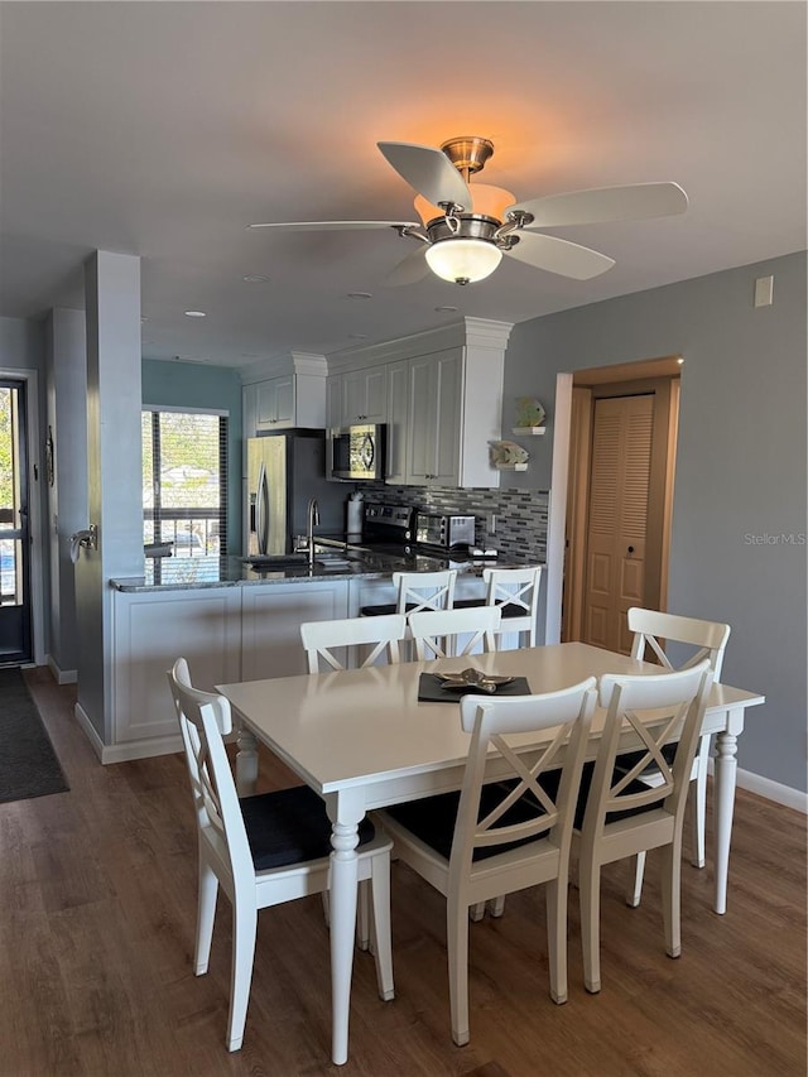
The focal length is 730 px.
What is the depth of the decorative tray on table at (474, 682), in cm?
246.1
